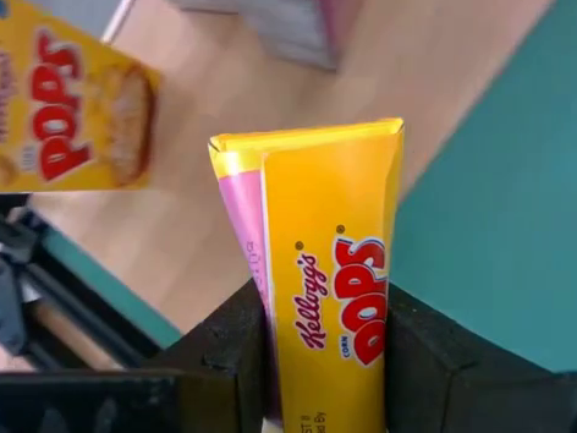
Query: In this picture, how far from the camera is the yellow box at (333, 266)?
1. 76mm
2. 36mm
Result: 1
Query: Depth reading at pixel (180, 124)?
1. 385mm
2. 237mm
Result: 2
Query: So is pixel (448, 234) further from the camera than 500mm, would you say?
1. No
2. Yes
Result: 1
Query: Give me the depth of pixel (285, 104).
1. 128mm
2. 222mm
3. 386mm
4. 73mm
Result: 2
Query: So how far away from us is pixel (341, 202) in this picture?
1. 212mm
2. 74mm
3. 125mm
4. 44mm
Result: 2
